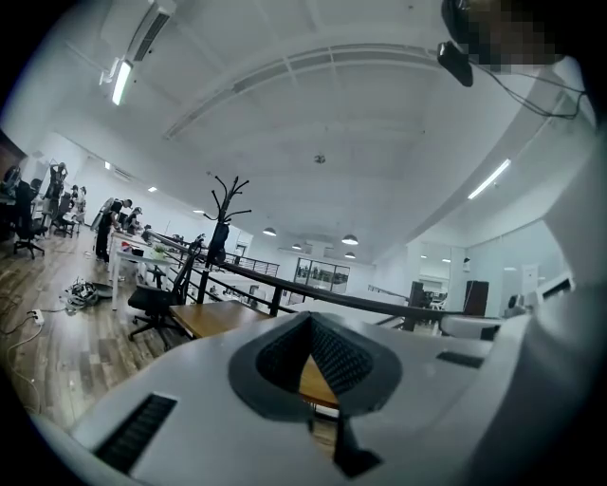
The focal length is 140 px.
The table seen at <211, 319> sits 71cm from the camera.
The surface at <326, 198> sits 465cm from the camera.
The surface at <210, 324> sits 65cm from the camera.
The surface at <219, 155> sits 337cm from the camera.
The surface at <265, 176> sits 414cm from the camera.
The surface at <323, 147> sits 269cm from the camera.
